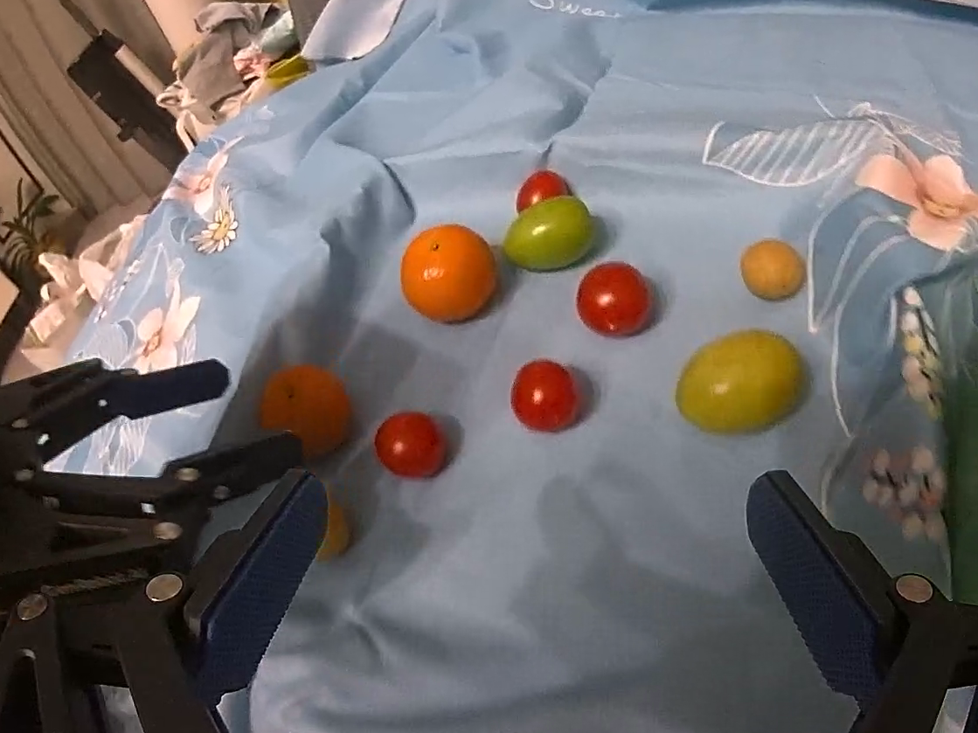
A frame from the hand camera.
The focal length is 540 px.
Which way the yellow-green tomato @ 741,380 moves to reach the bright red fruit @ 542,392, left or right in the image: left.
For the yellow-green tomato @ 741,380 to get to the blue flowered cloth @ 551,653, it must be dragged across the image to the left.
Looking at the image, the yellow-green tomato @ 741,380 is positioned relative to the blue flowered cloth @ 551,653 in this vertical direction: up.
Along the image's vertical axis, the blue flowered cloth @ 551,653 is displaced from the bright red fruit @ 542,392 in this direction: down.
